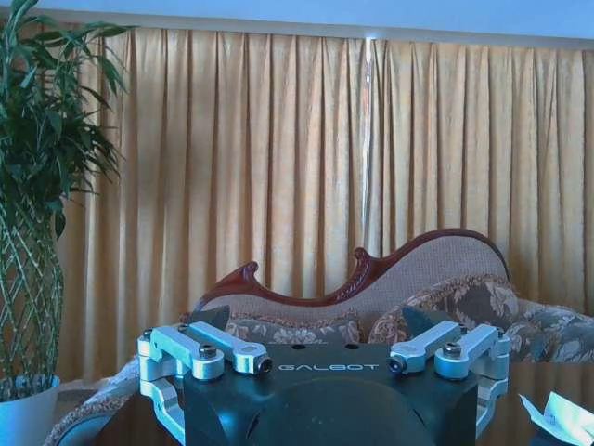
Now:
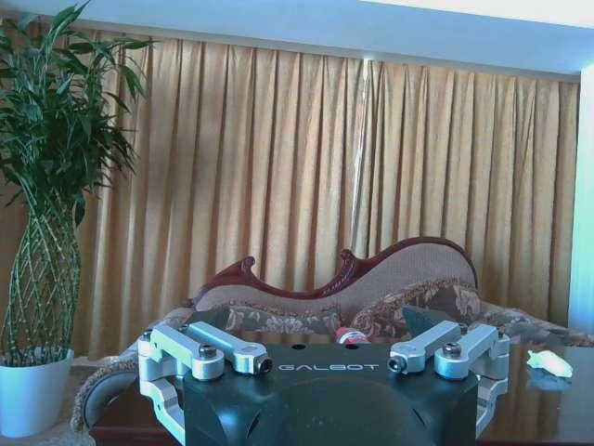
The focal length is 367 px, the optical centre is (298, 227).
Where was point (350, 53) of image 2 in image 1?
[351, 32]
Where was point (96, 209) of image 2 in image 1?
[83, 218]
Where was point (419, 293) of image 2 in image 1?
[447, 293]
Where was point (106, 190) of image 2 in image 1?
[92, 197]
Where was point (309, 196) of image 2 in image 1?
[314, 192]
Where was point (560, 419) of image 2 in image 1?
out of view
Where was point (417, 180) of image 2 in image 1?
[431, 168]
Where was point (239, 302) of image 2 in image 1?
[243, 314]
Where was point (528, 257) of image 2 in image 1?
[558, 246]
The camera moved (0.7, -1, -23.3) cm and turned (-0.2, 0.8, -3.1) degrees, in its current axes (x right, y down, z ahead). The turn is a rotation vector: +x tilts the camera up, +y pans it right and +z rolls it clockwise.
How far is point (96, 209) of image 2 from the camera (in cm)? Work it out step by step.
Same point in image 1: (83, 218)
Lens distortion: small
With the camera's turn undone = (83, 218) rotated by (0.2, -0.8, 3.1) degrees = (77, 205)
Disparity in x = 77 − 96 = -19 px
Pixels from centre = 77 − 298 = -221 px
Depth = (focal length × move right − pixels from centre × move ahead) / disparity = (367 × 0.7 − (-221) × (-23.3)) / (-19) = (256.9 − 5149.3) / (-19) = -4892.4 / (-19) = 257.5 cm
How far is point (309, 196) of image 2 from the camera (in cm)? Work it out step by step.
Same point in image 1: (314, 192)
Lens distortion: small
With the camera's turn undone = (314, 192) rotated by (0.2, -0.8, 3.1) degrees = (311, 192)
Disparity in y = 192 − 196 = -4 px, too small to triangulate
Depth ≈ 264.8 cm
